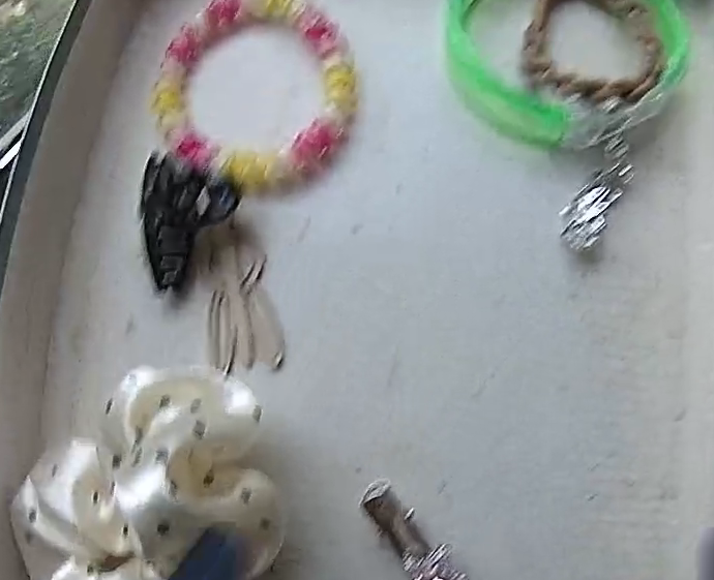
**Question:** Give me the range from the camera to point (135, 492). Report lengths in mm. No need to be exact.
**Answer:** Around 113 mm.

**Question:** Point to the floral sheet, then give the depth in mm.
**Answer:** I can't find the floral sheet in this picture.

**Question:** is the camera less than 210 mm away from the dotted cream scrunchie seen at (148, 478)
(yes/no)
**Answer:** Yes.

